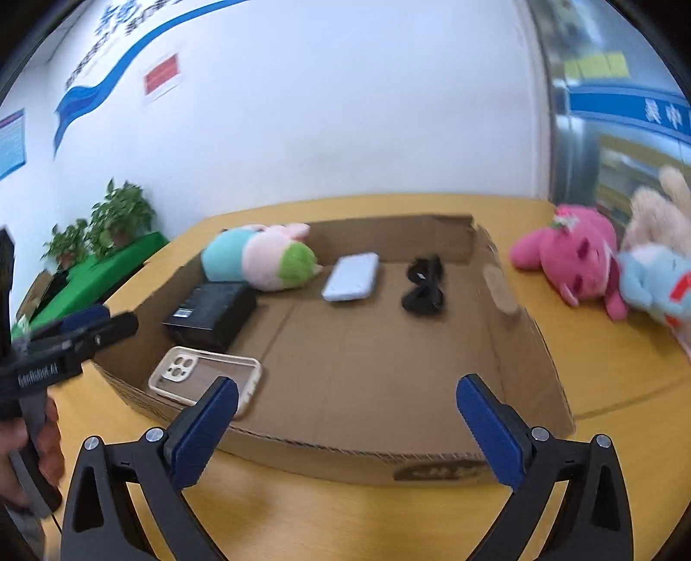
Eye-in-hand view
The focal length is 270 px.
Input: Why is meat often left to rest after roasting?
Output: Resting lets the juices redistribute so the meat stays moist when sliced.
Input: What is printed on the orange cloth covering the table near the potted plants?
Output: That cloth is green, not orange
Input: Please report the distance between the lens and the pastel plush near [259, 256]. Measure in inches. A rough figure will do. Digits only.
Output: 14
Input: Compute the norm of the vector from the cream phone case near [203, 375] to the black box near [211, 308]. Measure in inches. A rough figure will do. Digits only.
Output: 3
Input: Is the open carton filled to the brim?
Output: No, much of it is empty
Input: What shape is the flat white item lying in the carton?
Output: Rectangular with rounded corners
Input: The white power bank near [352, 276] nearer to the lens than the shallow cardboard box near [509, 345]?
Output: no
